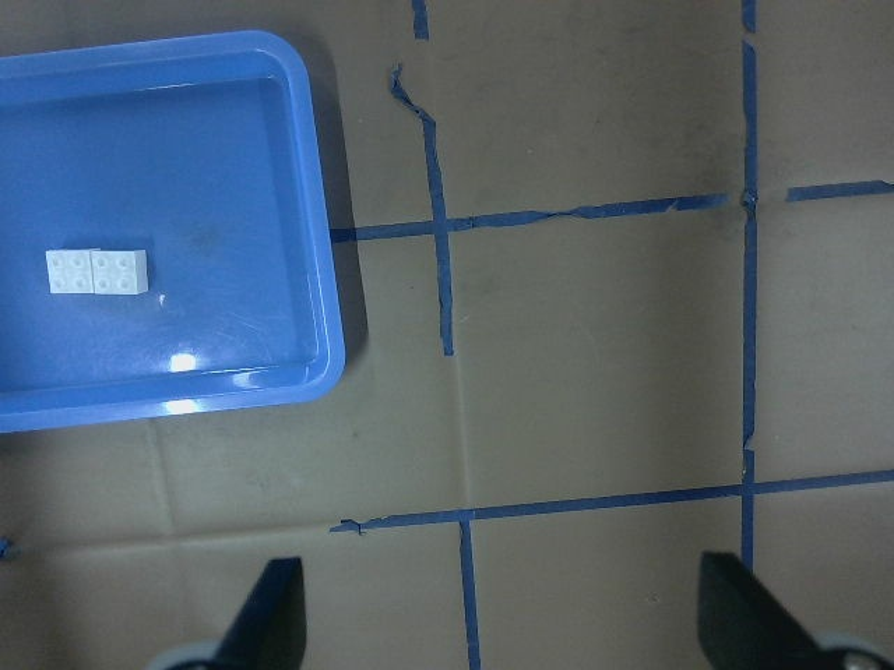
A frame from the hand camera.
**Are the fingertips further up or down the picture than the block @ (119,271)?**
down

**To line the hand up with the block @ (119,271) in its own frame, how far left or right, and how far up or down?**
25.8 cm to the left; 7.5 cm up

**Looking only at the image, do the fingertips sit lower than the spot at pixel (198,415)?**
yes

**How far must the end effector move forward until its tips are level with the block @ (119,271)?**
32.8 cm

